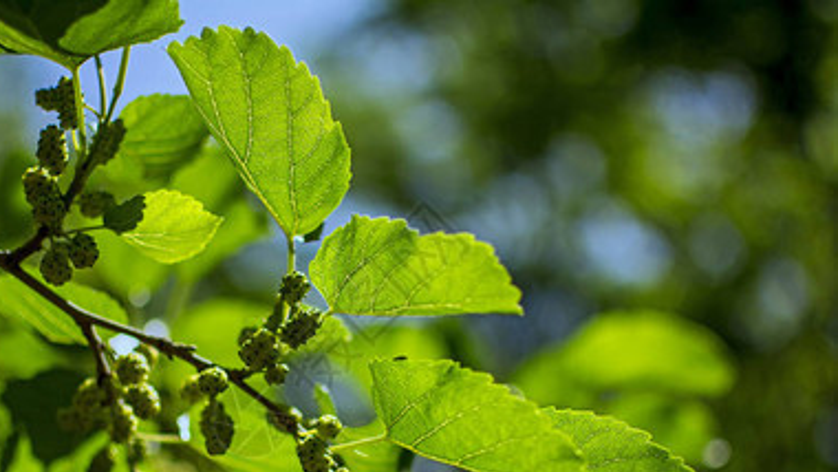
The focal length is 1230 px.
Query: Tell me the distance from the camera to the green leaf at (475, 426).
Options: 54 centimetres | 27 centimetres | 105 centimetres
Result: 27 centimetres
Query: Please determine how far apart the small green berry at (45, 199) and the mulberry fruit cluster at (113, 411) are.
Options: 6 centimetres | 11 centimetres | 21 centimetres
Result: 6 centimetres
